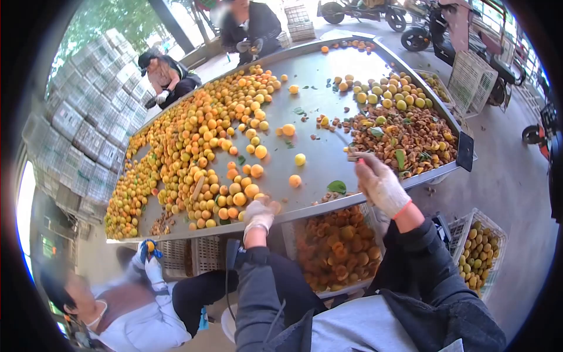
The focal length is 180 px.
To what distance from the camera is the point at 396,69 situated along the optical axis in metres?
0.734

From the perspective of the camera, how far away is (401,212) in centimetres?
26.5

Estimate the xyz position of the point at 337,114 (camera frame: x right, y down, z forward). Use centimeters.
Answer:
(19.4, -26.1, 69.2)

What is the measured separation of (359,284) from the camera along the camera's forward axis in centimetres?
58.4

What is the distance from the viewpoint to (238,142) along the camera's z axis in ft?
2.618

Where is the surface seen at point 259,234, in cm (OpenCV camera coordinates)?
(-7.1, 13.2, 40.3)

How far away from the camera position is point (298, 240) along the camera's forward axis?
0.733 metres

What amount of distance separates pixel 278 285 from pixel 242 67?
1.255 metres

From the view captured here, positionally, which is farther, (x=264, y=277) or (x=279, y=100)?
(x=279, y=100)

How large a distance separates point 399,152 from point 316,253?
0.482 meters

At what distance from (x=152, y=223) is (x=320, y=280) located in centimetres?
84.9

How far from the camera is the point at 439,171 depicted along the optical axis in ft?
1.514

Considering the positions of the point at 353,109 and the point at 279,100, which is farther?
the point at 279,100

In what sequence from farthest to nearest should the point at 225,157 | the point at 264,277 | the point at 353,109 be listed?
the point at 225,157, the point at 353,109, the point at 264,277

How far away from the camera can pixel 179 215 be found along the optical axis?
2.157ft

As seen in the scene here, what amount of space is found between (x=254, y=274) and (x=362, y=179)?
289 mm

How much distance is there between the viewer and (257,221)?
421mm

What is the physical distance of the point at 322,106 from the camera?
731mm

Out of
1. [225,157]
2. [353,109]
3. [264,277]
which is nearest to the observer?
[264,277]

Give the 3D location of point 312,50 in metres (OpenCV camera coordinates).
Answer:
(0.165, -0.904, 1.039)

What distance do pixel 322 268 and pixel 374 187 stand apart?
1.582 ft

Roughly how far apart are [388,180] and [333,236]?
0.457 m

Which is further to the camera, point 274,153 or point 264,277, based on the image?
point 274,153
